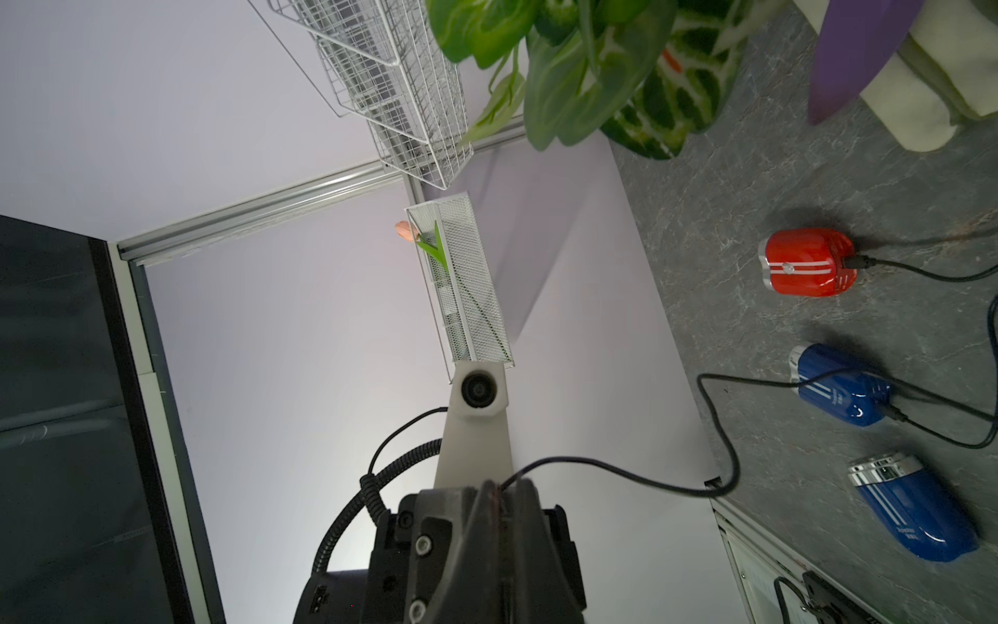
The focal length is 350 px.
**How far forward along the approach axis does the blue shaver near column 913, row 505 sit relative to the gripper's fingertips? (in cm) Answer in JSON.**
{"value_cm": 11.2}

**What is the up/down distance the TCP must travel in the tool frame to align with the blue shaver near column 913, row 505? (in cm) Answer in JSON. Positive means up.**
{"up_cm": -15.8}

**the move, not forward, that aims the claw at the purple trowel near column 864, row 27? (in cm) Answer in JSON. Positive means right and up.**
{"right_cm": 22.9, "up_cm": 13.6}

